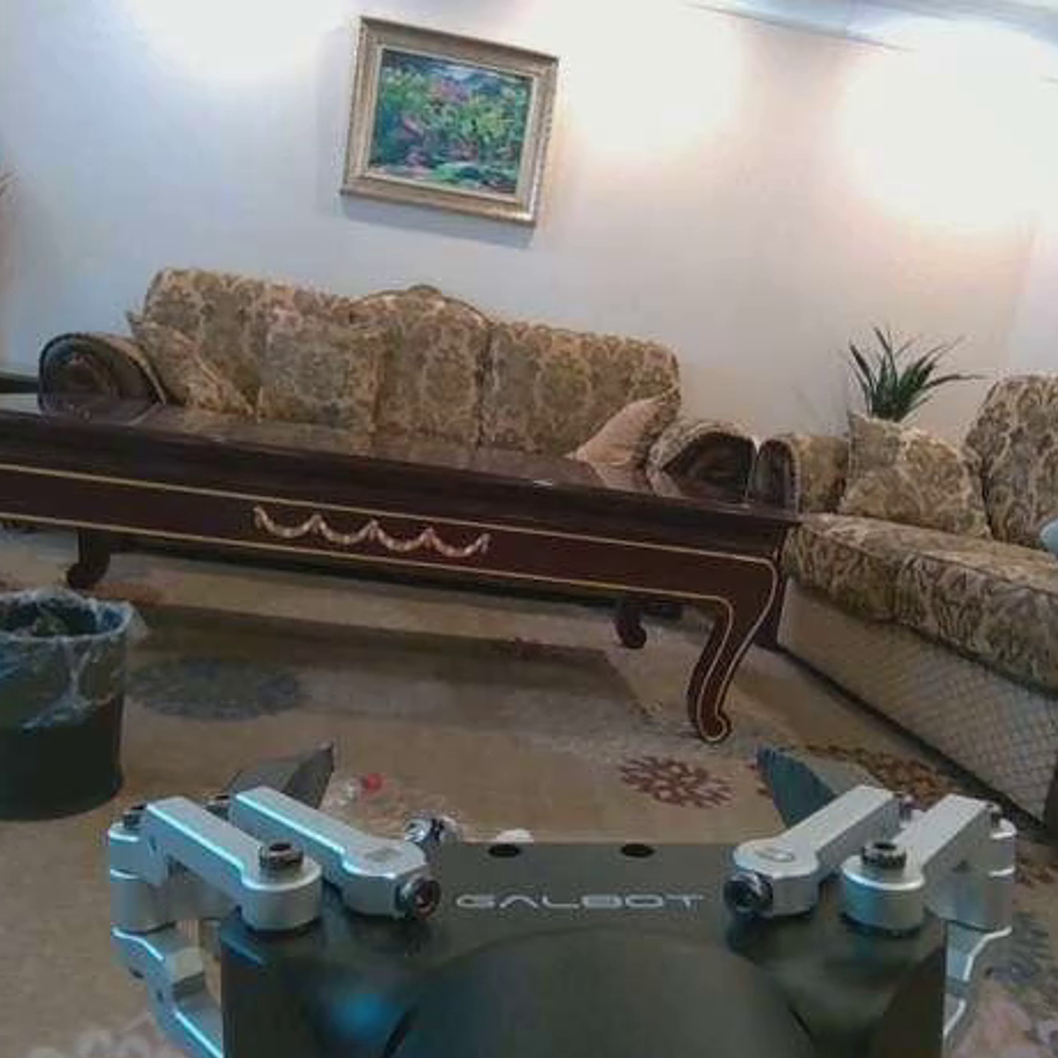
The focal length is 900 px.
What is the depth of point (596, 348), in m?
3.502
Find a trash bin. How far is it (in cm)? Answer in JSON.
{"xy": [33, 656], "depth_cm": 118.3}
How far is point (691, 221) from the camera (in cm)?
374.1
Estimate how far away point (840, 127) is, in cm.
373.6
